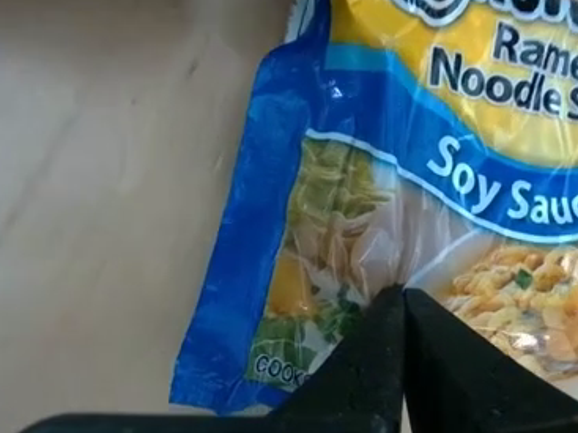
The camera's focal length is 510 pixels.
1. Estimate depth: the blue-and-yellow soy sauce packet at (x=473, y=183). (Unit: centimeters) Format: JSON
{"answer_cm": 10}
2. Which one is less deep in the scene, point (x=185, y=293) or point (x=448, y=384)? Format: JSON
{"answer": "point (x=448, y=384)"}
3. Along the viewing direction, how far away is point (x=254, y=362), in centimeters? Format: JSON
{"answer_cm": 10}
4. Quick one: depth of point (x=311, y=364), in centimeters? Format: JSON
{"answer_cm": 10}
5. Tell me the distance from the camera to point (x=342, y=173). (Unit: centimeters) Format: JSON
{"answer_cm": 10}
